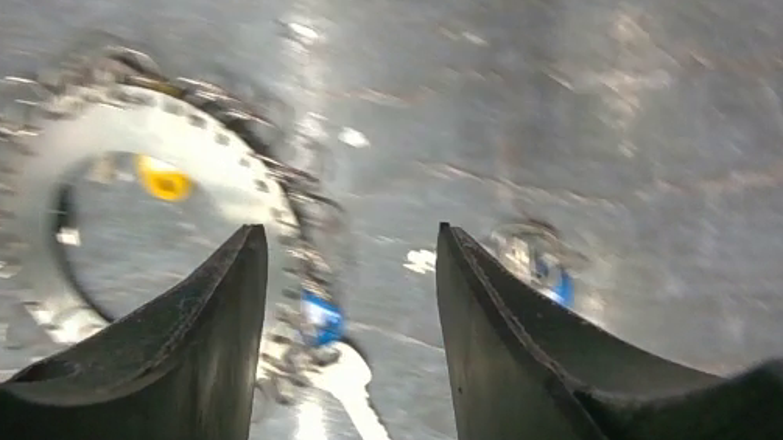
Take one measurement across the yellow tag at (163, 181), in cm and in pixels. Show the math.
Real span ≈ 2.3 cm
Edge pixels: (138, 168), (188, 194)
Span in pixels = √((188 − 138)² + (194 − 168)²) = 56 px
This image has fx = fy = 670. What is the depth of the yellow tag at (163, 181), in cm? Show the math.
Depth = focal length × real span / span in pixels = 670 × 2.3 / 56 = 27.5 cm
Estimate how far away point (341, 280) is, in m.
0.26
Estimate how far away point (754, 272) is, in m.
0.22
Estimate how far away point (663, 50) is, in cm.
20.8
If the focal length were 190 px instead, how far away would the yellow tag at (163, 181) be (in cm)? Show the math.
Depth = focal length × real span / span in pixels = 190 × 2.3 / 56 = 7.8 cm
